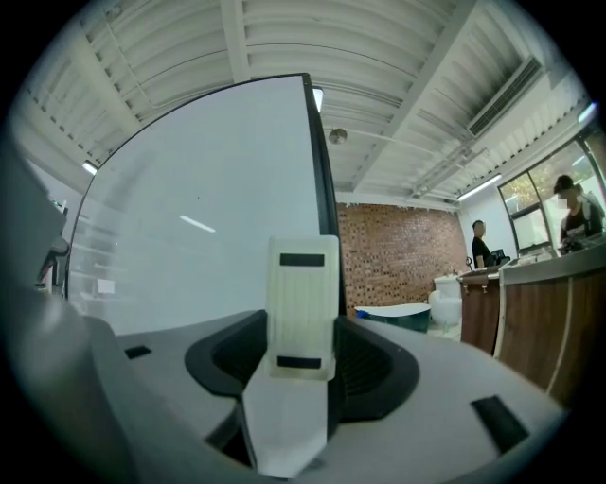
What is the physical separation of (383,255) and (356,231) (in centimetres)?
68.1

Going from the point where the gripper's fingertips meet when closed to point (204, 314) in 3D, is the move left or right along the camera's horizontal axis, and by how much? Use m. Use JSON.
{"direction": "left", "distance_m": 0.100}

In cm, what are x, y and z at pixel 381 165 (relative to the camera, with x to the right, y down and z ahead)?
(145.5, -132.2, 221.0)

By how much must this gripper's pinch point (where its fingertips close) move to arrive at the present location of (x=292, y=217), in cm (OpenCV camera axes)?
(-0.2, -7.6, 4.5)

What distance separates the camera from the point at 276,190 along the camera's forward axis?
0.530 feet

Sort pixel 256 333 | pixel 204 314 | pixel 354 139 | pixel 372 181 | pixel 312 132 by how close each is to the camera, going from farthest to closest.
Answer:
pixel 372 181 > pixel 354 139 > pixel 312 132 > pixel 204 314 > pixel 256 333

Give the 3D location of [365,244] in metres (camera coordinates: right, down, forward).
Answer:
(1.172, 0.093, 2.456)

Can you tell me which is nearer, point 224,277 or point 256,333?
point 256,333

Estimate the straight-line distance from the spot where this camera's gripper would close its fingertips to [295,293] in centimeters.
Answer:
1.7

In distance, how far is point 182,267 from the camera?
14.5cm

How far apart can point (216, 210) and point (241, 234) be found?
0.169 feet

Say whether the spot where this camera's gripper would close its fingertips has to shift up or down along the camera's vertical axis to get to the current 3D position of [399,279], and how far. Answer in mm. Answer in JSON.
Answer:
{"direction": "down", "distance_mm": 699}

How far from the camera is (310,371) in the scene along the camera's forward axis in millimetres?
93

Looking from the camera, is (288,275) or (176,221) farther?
(176,221)

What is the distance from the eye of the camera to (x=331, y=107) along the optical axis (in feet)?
4.25

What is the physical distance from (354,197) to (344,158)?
2.835ft

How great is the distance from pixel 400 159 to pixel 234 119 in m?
2.85

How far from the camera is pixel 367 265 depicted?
7.712 feet

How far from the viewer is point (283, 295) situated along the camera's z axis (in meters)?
0.10

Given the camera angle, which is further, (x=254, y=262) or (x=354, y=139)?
(x=354, y=139)

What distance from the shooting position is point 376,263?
7.778ft

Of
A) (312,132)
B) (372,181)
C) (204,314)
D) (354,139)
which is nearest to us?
(204,314)

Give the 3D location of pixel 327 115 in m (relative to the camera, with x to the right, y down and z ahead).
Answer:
(0.328, -1.507, 1.408)

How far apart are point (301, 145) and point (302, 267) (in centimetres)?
17.1

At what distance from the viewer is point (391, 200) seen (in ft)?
9.20

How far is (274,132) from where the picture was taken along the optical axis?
190 mm

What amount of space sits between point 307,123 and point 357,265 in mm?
2443
